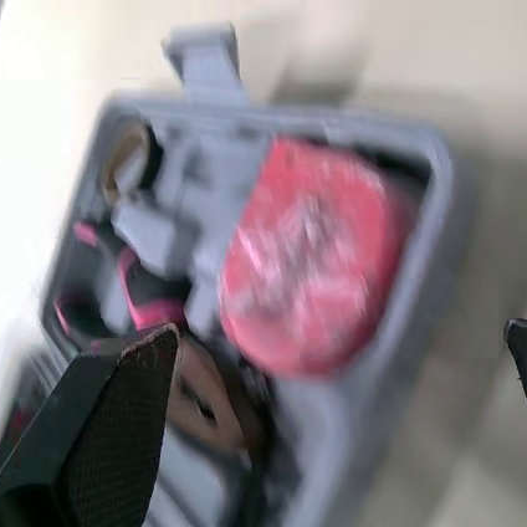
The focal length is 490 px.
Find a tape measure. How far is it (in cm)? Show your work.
Position in the image: (301, 256)
Endpoints: (269, 372), (353, 155)
Size in pixels = √((353 − 269)² + (372 − 155)²) = 233 px
True size ≈ 5.6 cm
Distance = focal length × true size / size in pixels = 490 × 5.6 / 233 = 11.8 cm
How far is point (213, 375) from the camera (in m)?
0.147
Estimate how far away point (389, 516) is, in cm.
11.3
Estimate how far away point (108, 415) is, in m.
0.067
